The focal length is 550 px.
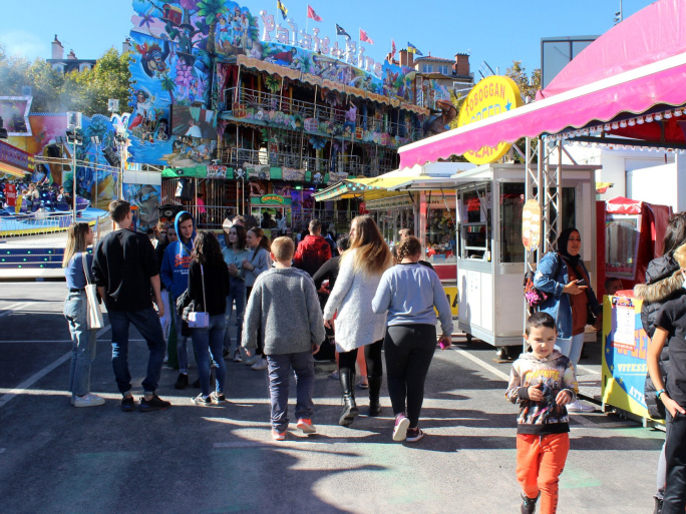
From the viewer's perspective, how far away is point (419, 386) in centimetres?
448

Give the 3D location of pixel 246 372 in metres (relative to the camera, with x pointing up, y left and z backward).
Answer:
(-1.45, 1.21, -7.04)

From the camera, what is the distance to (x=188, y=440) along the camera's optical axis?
15.3ft

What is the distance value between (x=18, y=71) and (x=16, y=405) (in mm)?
50708

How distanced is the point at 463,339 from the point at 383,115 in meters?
34.1

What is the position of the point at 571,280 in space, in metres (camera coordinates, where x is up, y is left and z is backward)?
(-0.22, -2.22, -5.28)

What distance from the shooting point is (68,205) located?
36118 mm

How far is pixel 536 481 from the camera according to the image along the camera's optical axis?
3098mm

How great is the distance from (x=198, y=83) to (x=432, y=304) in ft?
94.4

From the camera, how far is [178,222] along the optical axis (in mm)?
6223

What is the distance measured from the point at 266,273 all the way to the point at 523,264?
4228mm

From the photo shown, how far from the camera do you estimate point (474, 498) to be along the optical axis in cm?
355

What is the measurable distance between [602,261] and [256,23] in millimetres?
29436

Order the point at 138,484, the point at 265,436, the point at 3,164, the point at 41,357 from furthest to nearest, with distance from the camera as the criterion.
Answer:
the point at 3,164, the point at 41,357, the point at 265,436, the point at 138,484

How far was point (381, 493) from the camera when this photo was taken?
363 centimetres

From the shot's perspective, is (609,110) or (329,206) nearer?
(609,110)

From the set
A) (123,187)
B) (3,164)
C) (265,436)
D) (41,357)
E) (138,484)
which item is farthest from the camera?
(123,187)

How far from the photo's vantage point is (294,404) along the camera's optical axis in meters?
5.65

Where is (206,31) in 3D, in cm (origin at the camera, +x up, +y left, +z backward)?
(1226, 741, -3045)

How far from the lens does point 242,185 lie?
104ft

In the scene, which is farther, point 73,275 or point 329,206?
point 329,206

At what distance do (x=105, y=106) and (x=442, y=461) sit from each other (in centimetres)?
5087

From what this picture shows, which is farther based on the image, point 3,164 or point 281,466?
point 3,164
